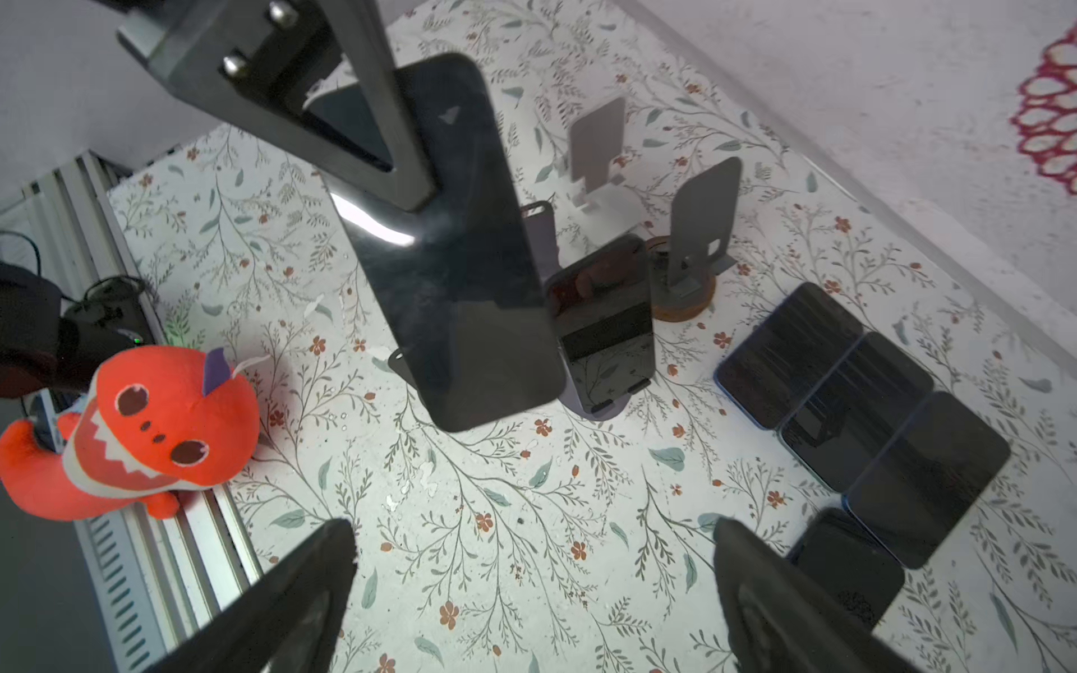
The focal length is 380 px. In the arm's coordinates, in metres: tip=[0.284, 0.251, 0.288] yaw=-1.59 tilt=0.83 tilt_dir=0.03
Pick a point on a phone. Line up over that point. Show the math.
Phone: at (929, 475)
Spot straight below the gripper: (548, 495)
Offset right in the picture ≈ 0.338 m
Offset up in the picture ≈ 0.012 m
Picture right, in the arm's axes = (cos(yaw), sin(yaw)) = (cos(-1.59), sin(-1.59)) = (-0.019, -1.000)
Picture up, in the arm's axes = (-sin(yaw), cos(yaw)) = (1.000, -0.019)
Move = offset right * picture right + offset up * picture up = 0.338 * (-0.019, -1.000) + 0.012 * (1.000, -0.019) = (0.006, -0.338) m
Goal = tip + move = (0.284, 0.251) + (0.006, -0.338) = (0.290, -0.087) m
Distance to move = sqrt(0.006^2 + (-0.338)^2) = 0.338 m
Already lined up (within 0.02 m)? 0.338 >= 0.02, so no
